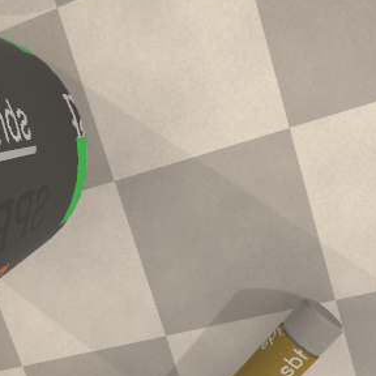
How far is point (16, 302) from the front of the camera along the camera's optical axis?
0.428 ft

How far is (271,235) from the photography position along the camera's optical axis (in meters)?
0.12

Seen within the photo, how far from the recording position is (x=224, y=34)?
0.372 feet

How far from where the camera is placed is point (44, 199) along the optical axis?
8.7cm

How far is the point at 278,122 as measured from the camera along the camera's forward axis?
117 millimetres

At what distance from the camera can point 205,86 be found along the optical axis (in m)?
0.12

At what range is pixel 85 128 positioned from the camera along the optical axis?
0.392ft

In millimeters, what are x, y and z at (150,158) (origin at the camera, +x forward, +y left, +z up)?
(120, 11, 8)

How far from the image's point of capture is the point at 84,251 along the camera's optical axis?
0.414ft

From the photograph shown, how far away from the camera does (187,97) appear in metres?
0.12
